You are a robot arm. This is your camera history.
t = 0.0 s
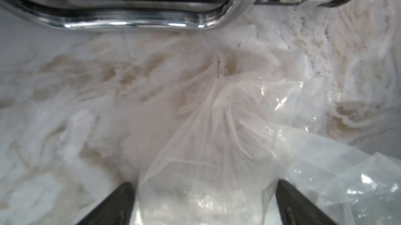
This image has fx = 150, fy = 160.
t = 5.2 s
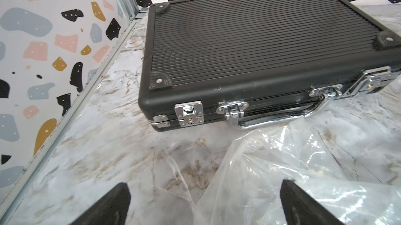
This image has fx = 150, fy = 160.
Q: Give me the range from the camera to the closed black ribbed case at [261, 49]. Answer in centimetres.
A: ~17.3 centimeters
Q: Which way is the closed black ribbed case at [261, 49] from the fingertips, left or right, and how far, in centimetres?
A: right by 6.4 centimeters
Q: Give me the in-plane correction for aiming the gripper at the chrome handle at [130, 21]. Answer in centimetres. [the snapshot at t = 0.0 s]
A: left by 4.1 centimeters, up by 8.7 centimeters
